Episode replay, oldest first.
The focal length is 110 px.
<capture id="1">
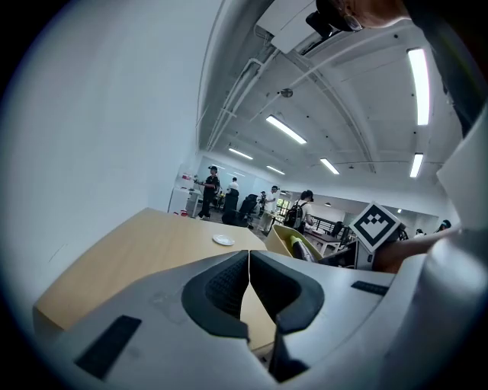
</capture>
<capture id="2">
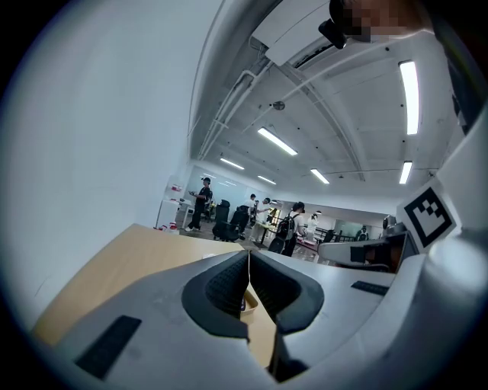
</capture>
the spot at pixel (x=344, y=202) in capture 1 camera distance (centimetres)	407
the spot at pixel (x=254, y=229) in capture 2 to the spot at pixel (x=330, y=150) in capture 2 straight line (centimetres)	354
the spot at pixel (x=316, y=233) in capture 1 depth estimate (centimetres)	197
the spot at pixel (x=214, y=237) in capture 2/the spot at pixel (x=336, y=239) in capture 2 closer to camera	spot at pixel (x=214, y=237) in capture 2
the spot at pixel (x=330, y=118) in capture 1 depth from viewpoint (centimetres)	210
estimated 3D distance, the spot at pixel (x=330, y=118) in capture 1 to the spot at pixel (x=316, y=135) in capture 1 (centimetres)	90
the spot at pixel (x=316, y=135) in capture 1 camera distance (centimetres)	299
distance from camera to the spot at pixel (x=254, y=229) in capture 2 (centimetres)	383
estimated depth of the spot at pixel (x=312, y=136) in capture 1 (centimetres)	312
